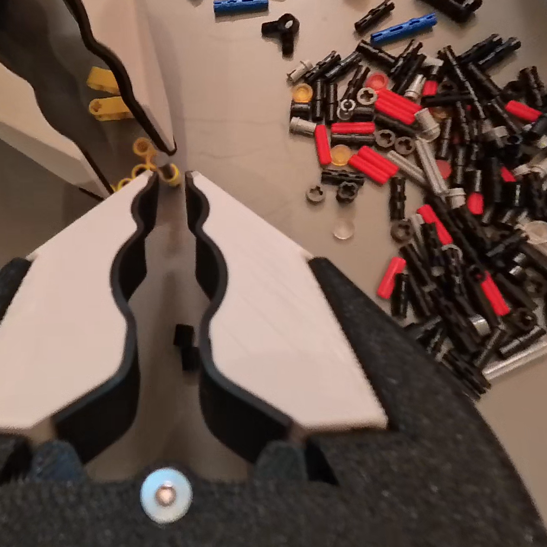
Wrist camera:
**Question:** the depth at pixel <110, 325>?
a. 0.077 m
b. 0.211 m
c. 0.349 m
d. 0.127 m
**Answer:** a

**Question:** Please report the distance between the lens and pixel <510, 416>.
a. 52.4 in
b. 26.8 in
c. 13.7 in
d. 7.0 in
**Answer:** d

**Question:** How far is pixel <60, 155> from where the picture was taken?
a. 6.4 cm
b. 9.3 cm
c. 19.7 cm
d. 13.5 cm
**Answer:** d

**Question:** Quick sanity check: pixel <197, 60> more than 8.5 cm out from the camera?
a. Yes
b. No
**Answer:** a

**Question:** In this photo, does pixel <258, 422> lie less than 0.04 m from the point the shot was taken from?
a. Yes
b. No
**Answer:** b

